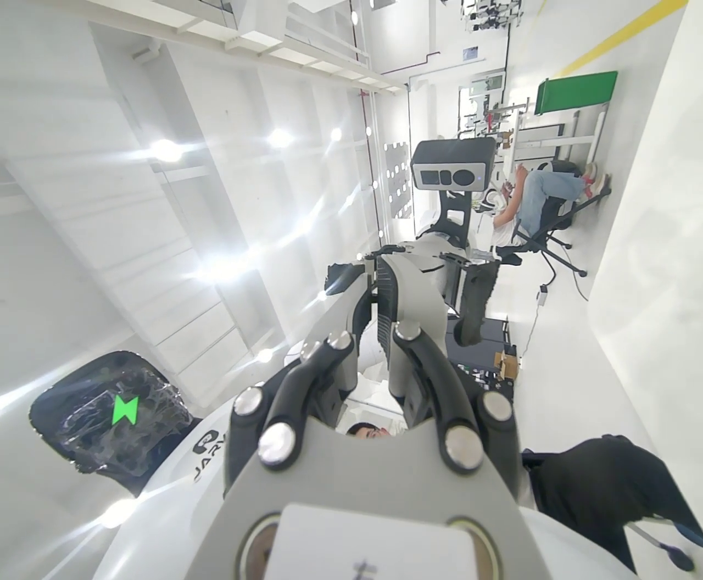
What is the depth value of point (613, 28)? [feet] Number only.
6.4
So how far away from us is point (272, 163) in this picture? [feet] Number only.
12.7
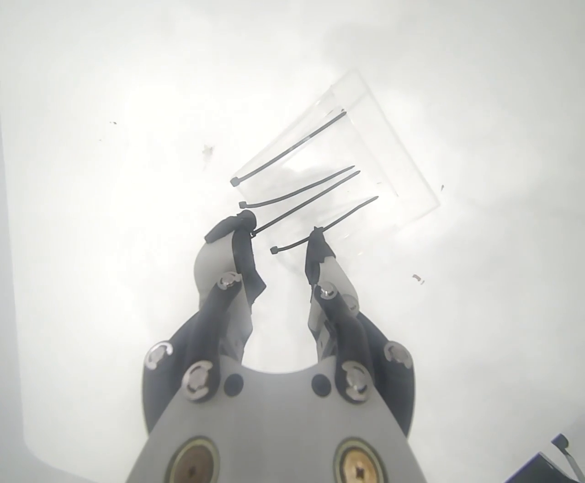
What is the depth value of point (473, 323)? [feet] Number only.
0.6
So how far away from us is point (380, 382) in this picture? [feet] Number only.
0.2
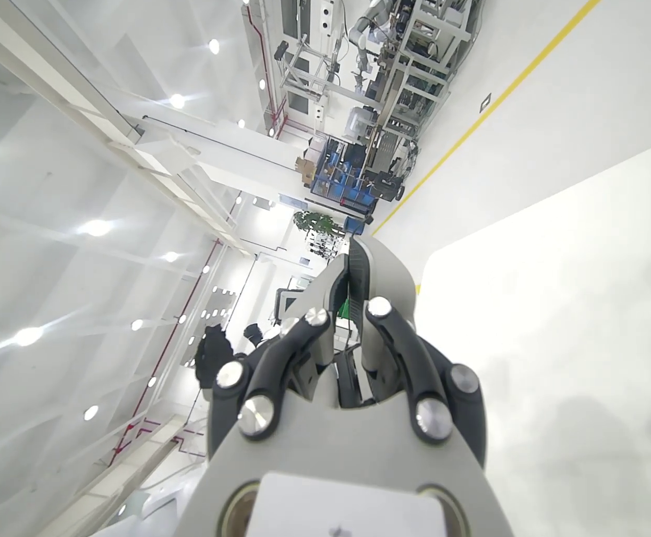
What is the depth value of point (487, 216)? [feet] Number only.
4.7
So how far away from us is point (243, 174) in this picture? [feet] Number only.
15.5
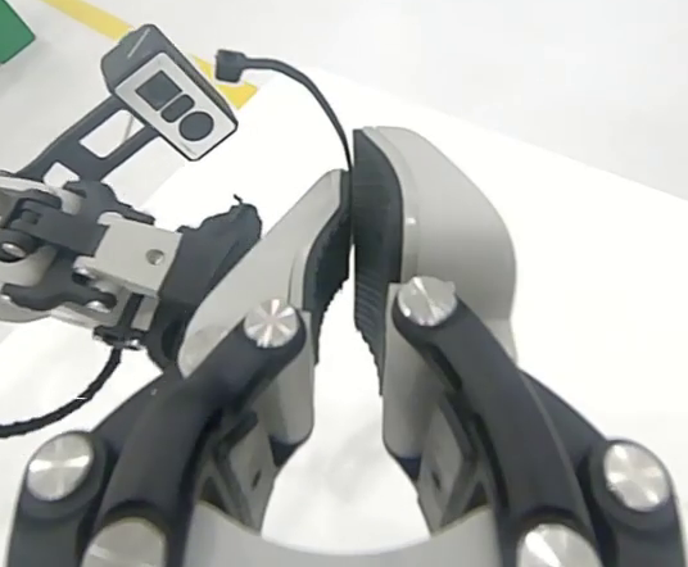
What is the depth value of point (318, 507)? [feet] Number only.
1.3
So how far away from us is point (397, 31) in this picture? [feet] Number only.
5.4
